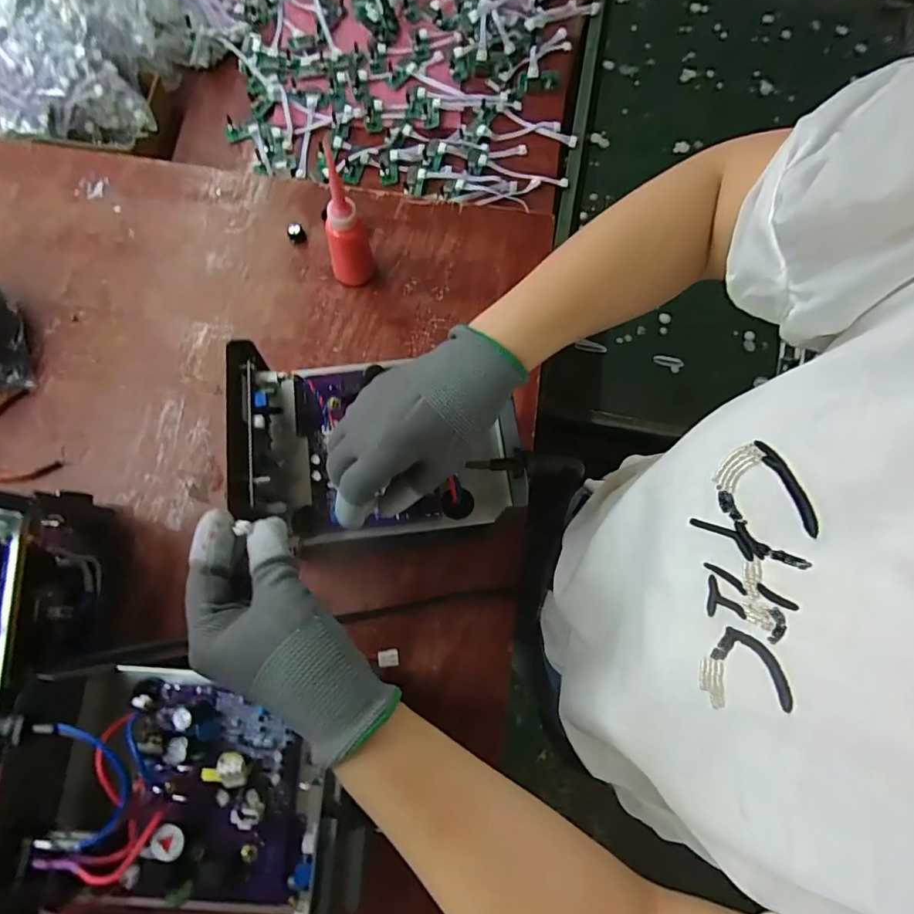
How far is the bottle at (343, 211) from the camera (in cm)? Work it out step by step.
Endpoints: (323, 141), (360, 287)
Physical size ≈ 16.1 cm
Apparent size = √((360 - 323)² + (287 - 141)²) = 151 px
Focal length ≈ 490 px
Depth = focal length · physical size / apparent size = 490 · 16.1 / 151 = 52.2 cm
